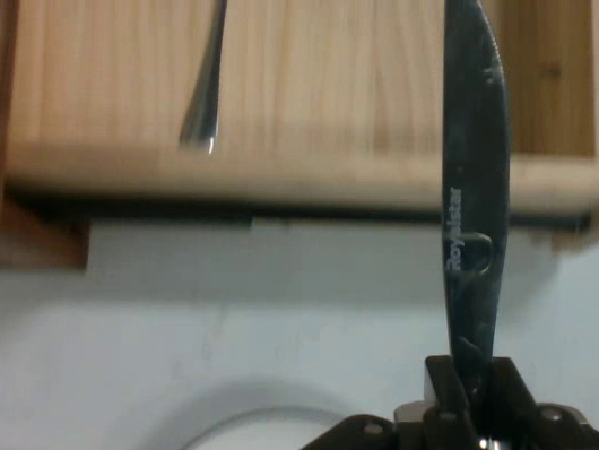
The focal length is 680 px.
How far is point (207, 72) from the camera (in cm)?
43.6
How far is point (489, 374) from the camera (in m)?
0.172
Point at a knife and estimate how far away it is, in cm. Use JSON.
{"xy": [475, 192], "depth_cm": 16.8}
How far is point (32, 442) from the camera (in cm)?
39.7
